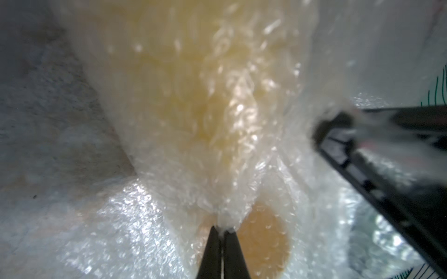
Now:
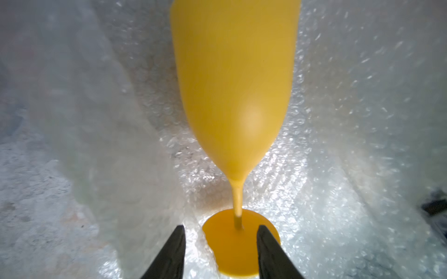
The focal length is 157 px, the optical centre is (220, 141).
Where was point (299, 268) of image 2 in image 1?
[300, 241]
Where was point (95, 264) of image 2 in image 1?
[52, 258]
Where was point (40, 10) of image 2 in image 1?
out of view
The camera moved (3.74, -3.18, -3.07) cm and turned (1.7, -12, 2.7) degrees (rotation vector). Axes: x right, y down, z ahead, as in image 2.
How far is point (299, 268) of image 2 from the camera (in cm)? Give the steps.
Same point in image 1: (300, 241)
Lens distortion: small, but non-square pixels can throw off triangulation
Depth by eye ≈ 17.8 cm
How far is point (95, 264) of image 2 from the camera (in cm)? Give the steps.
Same point in image 1: (52, 258)
Lens distortion: small, but non-square pixels can throw off triangulation
Depth by eye ≈ 14.5 cm
